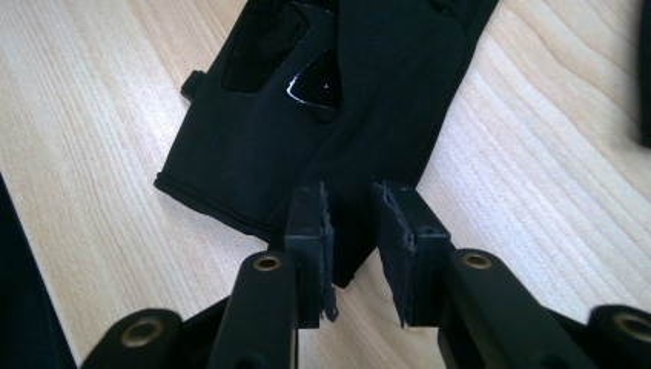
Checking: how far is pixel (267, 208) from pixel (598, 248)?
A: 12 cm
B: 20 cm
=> A
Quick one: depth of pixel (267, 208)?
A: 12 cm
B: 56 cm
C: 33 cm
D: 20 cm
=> A
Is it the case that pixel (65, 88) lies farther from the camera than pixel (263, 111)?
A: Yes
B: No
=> A
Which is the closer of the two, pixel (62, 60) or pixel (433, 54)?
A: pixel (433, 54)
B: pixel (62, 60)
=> A
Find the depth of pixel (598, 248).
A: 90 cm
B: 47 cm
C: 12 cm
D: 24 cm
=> C
